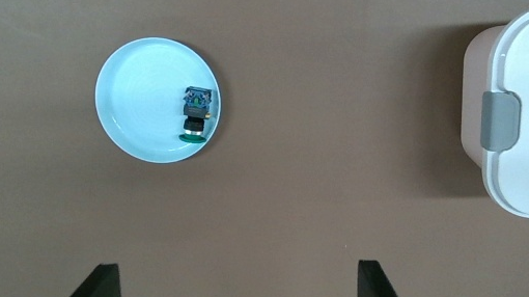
- sensor-to-blue plate at pixel [139, 108] distance: 60.4 cm
- the blue plate at pixel [139, 108] width, estimated: 18.3 cm
- lens-to-blue-and-green switch at pixel [197, 112] distance: 57.2 cm
- Distance (the blue plate at pixel [139, 108], the blue-and-green switch at pixel [197, 112]): 9.9 cm
